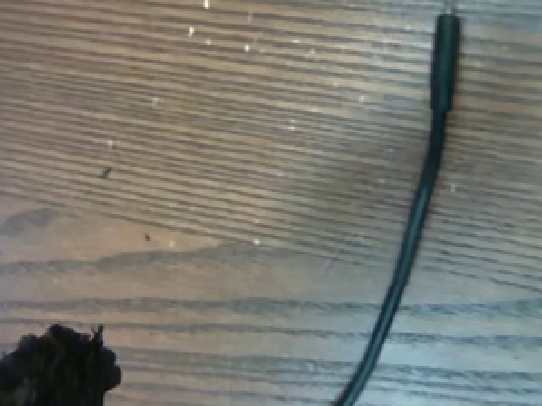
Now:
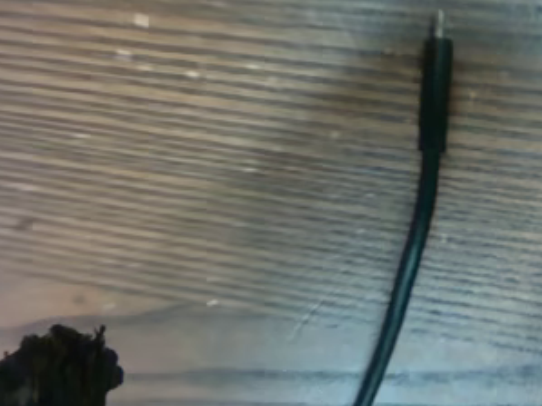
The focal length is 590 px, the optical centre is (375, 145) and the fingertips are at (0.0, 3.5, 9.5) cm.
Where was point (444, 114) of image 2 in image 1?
[452, 81]
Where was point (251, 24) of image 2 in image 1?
[295, 6]
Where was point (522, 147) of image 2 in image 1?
[520, 110]
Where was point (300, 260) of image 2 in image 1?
[330, 205]
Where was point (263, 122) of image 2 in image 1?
[303, 87]
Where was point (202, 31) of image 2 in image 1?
[254, 12]
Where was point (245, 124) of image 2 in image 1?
[288, 89]
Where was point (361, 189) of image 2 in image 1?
[383, 144]
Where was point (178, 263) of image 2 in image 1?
[229, 207]
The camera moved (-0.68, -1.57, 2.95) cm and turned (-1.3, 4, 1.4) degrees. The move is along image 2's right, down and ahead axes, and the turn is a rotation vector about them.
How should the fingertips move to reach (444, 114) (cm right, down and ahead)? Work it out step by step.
Same point in image 1: (452, 81)
Lens distortion: small
With the camera's turn undone = (452, 81) rotated by (1.3, -4, -1.4) degrees = (409, 67)
Disparity in y = 67 - 114 = -47 px
Pixels from centre = 67 - 145 = -78 px
Depth = (focal length × move down - pixels from centre × move ahead) / disparity = (590 × (-1.57) - (-78) × 2.95) / (-47) = (-926.3 - (-230.1)) / (-47) = -696.2 / (-47) = 14.8 cm
Right of the camera = (x - centre x) × depth / focal length = (444 - 375) × 14.8 / 590 = 1.7 cm
Down from the camera = (y - centre y) × depth / focal length = (114 - 145) × 14.8 / 590 = -0.8 cm
Offset = (right, down, depth) - fingertips = (1.7, -0.8, 14.8) - (0.0, 3.5, 9.5) = (1.7, -4.3, 5.3) cm
Between the fingers? no
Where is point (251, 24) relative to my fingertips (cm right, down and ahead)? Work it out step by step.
Same point in image 1: (295, 6)
Lens distortion: small
With the camera's turn undone = (295, 6) rotated by (1.3, -4, -1.4) degrees = (248, -7)
Disparity in y = -7 - 24 = -31 px
Pixels from centre = -7 - 145 = -152 px
Depth = (focal length × move down - pixels from centre × move ahead) / disparity = (590 × (-1.57) - (-152) × 2.95) / (-31) = (-926.3 - (-448.4)) / (-31) = -477.9 / (-31) = 15.4 cm
Right of the camera = (x - centre x) × depth / focal length = (251 - 375) × 15.4 / 590 = -3.2 cm
Down from the camera = (y - centre y) × depth / focal length = (24 - 145) × 15.4 / 590 = -3.2 cm
Offset = (right, down, depth) - fingertips = (-3.2, -3.2, 15.4) - (0.0, 3.5, 9.5) = (-3.2, -6.7, 5.9) cm
Between the fingers? no
